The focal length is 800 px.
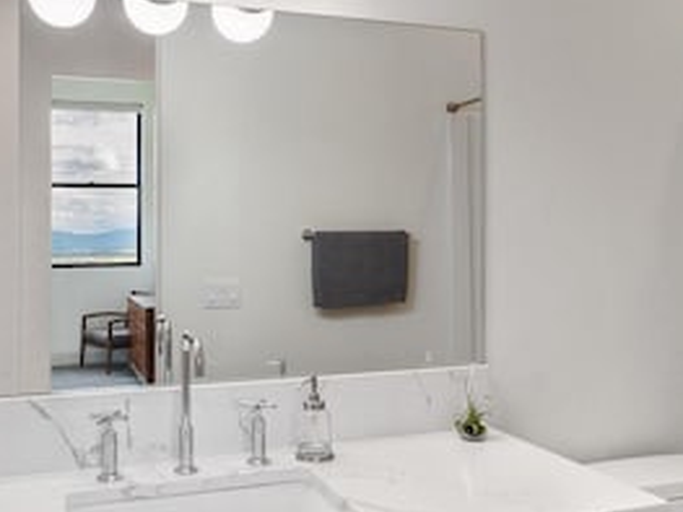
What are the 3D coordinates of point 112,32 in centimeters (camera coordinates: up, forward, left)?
(47, 164, 48)

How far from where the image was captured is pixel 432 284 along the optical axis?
196 centimetres

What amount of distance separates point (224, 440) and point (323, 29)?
3.08 feet

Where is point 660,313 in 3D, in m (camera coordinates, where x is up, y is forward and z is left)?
(-0.15, 2.24, -0.86)

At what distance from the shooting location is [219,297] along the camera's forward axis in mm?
1746

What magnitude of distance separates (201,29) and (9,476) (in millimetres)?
993

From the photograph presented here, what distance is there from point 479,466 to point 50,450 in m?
0.86

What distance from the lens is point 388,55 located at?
1.89 m

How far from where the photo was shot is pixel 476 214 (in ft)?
6.55

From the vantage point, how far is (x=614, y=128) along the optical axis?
2.16m

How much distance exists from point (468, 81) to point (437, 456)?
2.93ft

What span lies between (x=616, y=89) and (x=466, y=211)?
562mm

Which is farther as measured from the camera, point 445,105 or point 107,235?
point 445,105

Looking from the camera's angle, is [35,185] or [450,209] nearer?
[35,185]

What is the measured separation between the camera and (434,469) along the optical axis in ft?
5.38

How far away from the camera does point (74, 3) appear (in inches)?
63.1

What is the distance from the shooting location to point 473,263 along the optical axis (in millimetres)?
1997

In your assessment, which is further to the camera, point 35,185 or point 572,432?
point 572,432

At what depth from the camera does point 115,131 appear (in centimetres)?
164

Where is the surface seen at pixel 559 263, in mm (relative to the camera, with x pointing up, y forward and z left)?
(-18, 2091, -553)

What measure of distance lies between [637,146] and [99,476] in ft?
5.22
